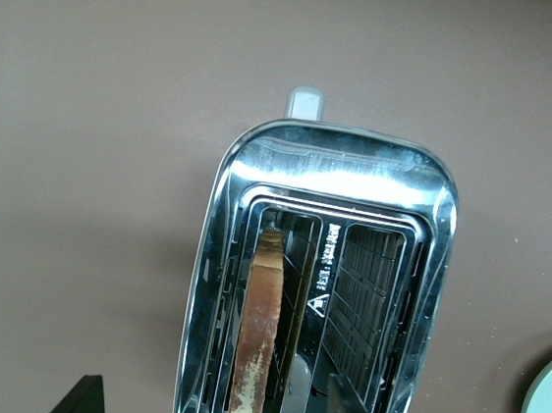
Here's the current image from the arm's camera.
The planar move that aligns the end effector with the bread slice is 0.7 in to the right and 0.7 in up.
Counting only the direction the gripper points, the toaster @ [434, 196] is ahead of the jaw tips by 2.7 in.
To reach the toaster, the hand has to go right.
Moving straight along its axis, the tool tip reaches the level of the bread slice after 1.2 in.
